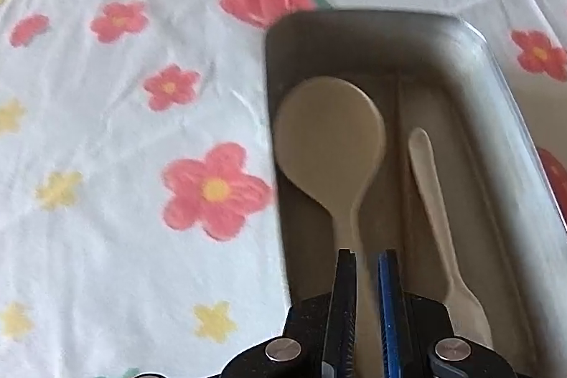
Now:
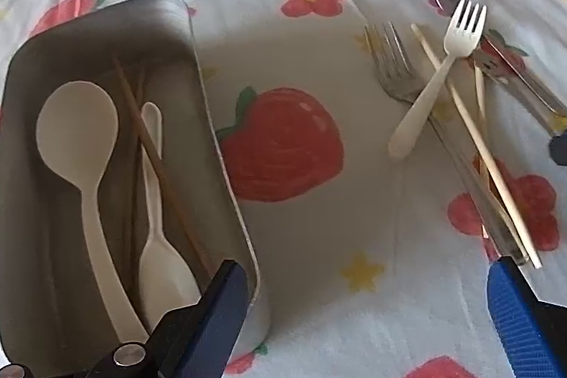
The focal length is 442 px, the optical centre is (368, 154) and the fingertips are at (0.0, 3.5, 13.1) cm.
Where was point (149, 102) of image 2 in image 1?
[419, 129]
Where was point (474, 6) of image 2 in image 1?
out of view
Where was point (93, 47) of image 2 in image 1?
[347, 45]
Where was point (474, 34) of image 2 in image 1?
out of view
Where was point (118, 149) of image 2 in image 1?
[380, 173]
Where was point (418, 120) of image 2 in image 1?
out of view
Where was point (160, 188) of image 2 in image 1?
[447, 230]
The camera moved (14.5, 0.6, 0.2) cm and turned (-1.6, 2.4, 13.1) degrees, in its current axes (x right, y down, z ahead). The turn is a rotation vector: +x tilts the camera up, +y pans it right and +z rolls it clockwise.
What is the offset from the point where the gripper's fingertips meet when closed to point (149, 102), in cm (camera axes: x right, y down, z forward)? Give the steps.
Same point in image 1: (419, 129)
Lens distortion: too large to triangulate
Depth by eye ~ 24.4 cm
Right of the camera ~ -13.3 cm
Down from the camera ~ -3.1 cm
Offset = (right, down, depth) - fingertips = (-13.3, -3.1, 24.4) - (0.0, 3.5, 13.1) = (-13.3, -6.6, 11.3) cm
Is that point where the fingertips would close? no
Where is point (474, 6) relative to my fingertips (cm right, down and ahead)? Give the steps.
Same point in image 1: out of view, so can't triangulate
Depth by eye ~ 31.2 cm
Right of the camera ~ 7.9 cm
Down from the camera ~ -11.0 cm
Offset = (right, down, depth) - fingertips = (7.9, -11.0, 31.2) - (0.0, 3.5, 13.1) = (7.9, -14.5, 18.1) cm
Is that point where the fingertips would close? no
